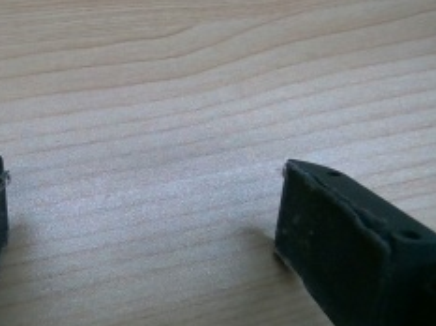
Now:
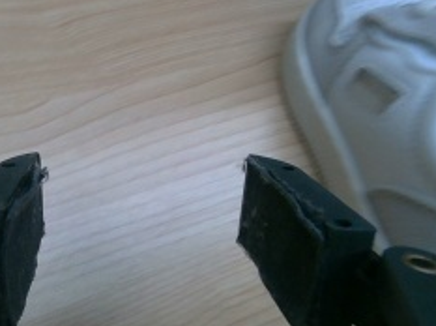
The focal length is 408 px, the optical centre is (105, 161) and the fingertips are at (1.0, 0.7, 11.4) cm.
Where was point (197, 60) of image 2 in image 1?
out of view
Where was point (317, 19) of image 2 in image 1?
out of view
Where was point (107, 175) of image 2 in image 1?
[276, 122]
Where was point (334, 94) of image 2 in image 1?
out of view
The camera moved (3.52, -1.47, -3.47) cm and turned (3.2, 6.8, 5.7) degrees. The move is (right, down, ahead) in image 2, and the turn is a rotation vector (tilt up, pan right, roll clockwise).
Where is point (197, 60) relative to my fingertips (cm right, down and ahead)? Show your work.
In image 1: out of view, so can't triangulate
Depth by eye ≈ 20.4 cm
Right of the camera = (x − centre x) × depth / focal length = (197 − 105) × 20.4 / 408 = 4.6 cm
Down from the camera = (y − centre y) × depth / focal length = (60 − 161) × 20.4 / 408 = -5.0 cm
Offset = (right, down, depth) − fingertips = (4.6, -5.0, 20.4) − (1.0, 0.7, 11.4) = (3.6, -5.7, 9.0) cm
Between the fingers? no
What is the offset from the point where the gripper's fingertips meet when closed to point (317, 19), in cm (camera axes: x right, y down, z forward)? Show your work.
In image 1: out of view, so can't triangulate
Depth by eye ≈ 18.0 cm
Right of the camera ≈ 9.5 cm
Down from the camera ≈ -6.3 cm
Offset = (right, down, depth) − fingertips = (9.5, -6.3, 18.0) − (1.0, 0.7, 11.4) = (8.5, -7.0, 6.6) cm
Between the fingers? no
